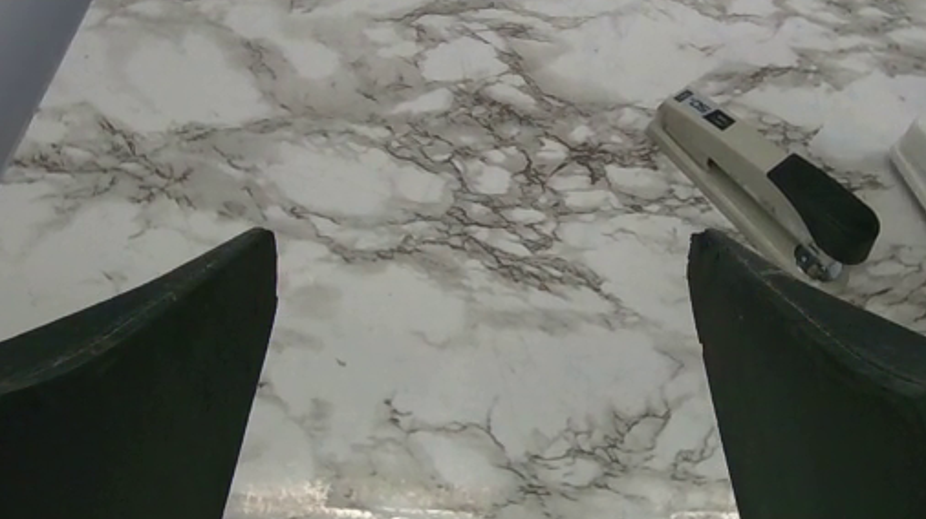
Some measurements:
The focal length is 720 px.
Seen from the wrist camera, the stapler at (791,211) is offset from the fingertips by 0.162 metres right.
